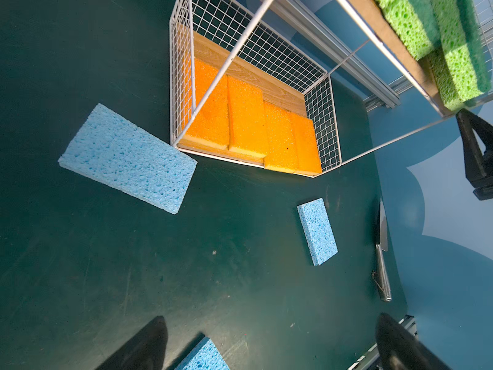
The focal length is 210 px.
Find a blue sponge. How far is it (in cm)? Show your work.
Position in the image: (114, 153)
Opposite edges: (116, 188), (142, 129)
Apparent span = √((142 - 116)² + (188 - 129)²) = 64 px
Actual span ≈ 7.2 cm
Distance from the camera = focal length × actual span / apparent span = 210 × 7.2 / 64 = 23.6 cm
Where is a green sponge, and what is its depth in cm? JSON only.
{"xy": [410, 18], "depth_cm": 14.8}
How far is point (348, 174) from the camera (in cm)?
57.4
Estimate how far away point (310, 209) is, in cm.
42.2
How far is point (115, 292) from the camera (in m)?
0.22
